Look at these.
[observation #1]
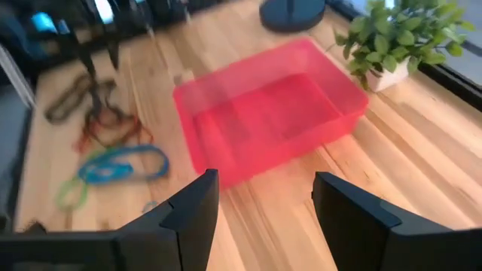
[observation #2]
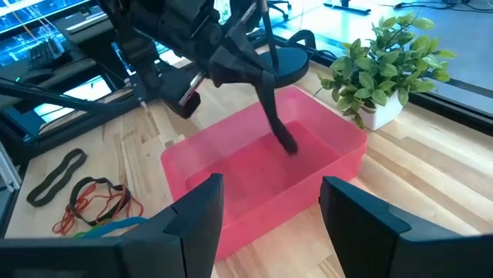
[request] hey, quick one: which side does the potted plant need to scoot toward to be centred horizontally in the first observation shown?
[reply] Left
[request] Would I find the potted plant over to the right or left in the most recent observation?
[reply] Right
